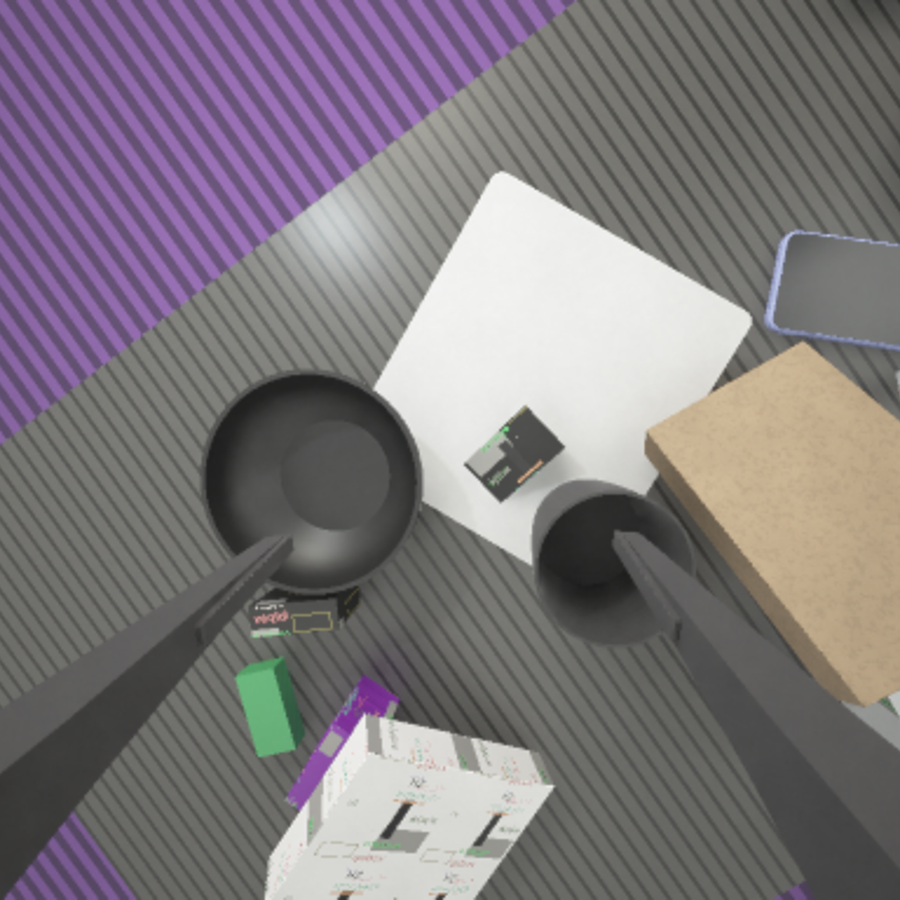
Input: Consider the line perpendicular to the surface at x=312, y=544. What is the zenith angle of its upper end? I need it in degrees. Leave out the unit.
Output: 37
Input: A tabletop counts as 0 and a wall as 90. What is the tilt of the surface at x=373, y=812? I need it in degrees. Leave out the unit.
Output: 26
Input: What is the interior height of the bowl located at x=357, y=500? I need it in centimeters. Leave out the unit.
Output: 4
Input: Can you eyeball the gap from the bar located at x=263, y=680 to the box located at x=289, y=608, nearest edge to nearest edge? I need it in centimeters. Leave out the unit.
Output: 4
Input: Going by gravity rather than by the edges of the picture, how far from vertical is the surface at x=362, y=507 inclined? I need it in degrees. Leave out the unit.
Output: 89
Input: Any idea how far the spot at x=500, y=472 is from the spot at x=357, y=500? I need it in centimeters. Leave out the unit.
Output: 12
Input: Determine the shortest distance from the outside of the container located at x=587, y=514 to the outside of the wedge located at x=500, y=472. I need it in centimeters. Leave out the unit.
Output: 2
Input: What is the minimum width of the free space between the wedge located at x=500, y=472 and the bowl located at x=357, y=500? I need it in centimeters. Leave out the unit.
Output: 4
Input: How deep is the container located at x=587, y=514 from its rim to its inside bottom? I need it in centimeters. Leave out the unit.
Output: 9
